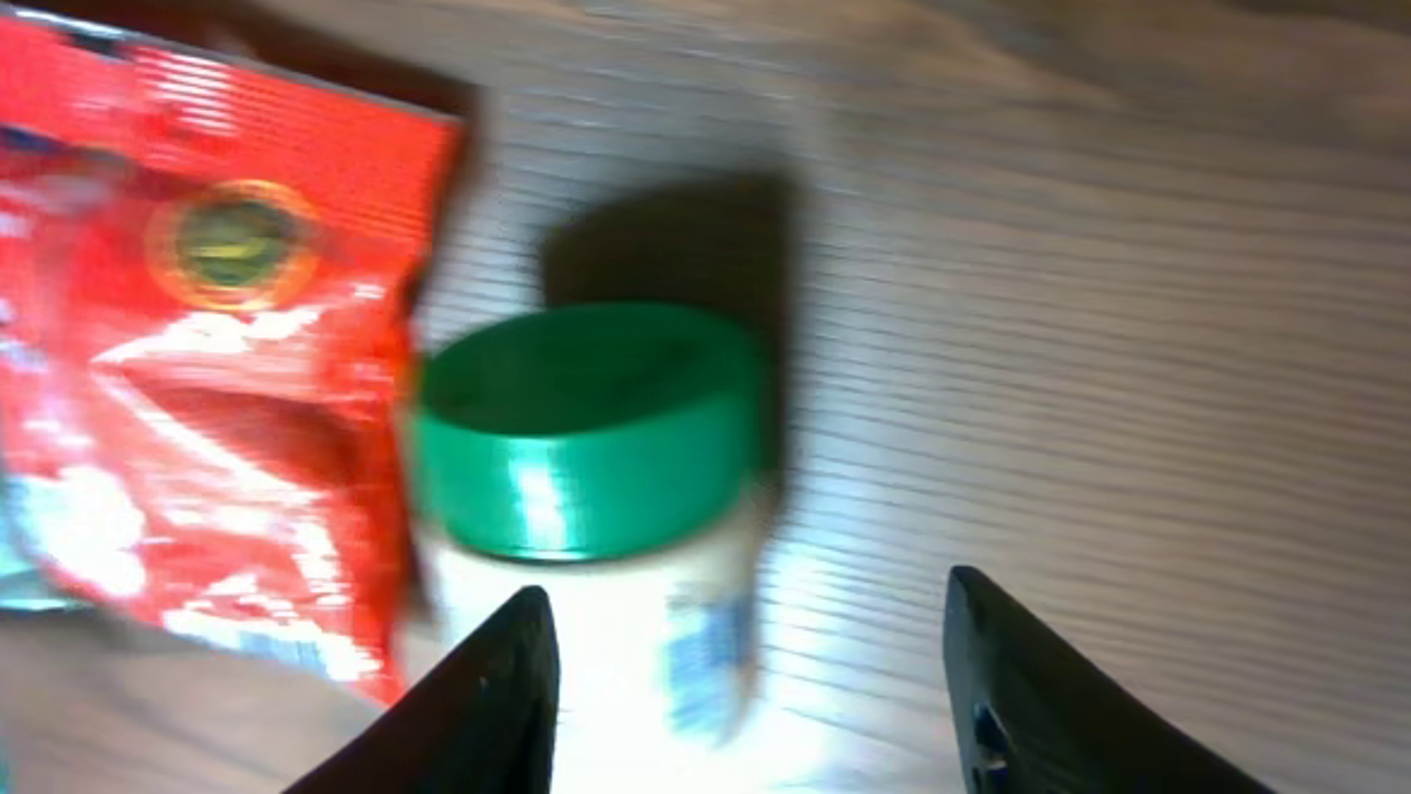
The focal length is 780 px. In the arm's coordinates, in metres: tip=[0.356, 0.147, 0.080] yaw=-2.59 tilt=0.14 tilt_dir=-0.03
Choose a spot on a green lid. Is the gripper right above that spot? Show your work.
Green lid: pixel (586, 420)
Spot straight below the gripper: (782, 375)
Error right in the image: about -0.029 m
Error up in the image: about 0.012 m (as if seen from straight overhead; perspective puts the point's pixel below the landing spot)
Image right, in the arm's axes = (cos(yaw), sin(yaw)) = (cos(-2.59), sin(-2.59)) = (-0.852, -0.524)
Image up, in the arm's axes = (-sin(yaw), cos(yaw)) = (0.524, -0.852)
Move = error right * image right + error up * image up = -0.029 * (-0.852, -0.524) + 0.012 * (0.524, -0.852) = (0.031, 0.005) m
Goal = tip + move = (0.356, 0.147) + (0.031, 0.005) = (0.387, 0.152) m
Distance to move = sqrt(0.031^2 + 0.005^2) = 0.031 m
Lined up (within 0.02 m)? 0.031 >= 0.02, so no
